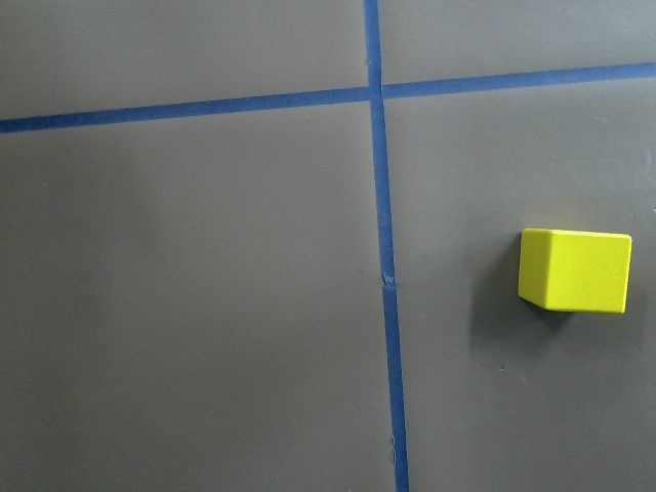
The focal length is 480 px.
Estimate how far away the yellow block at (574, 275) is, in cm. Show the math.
Real size ~ 4.9 cm
Endpoints: (572, 311), (577, 231)
Size in the image = sqrt((577 - 572)**2 + (311 - 231)**2) = 80 px
Depth = focal length * real size / size in the image = 480 * 4.9 / 80 = 29.4 cm
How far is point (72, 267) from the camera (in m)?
0.355
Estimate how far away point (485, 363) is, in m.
0.345
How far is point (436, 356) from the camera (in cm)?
34.6
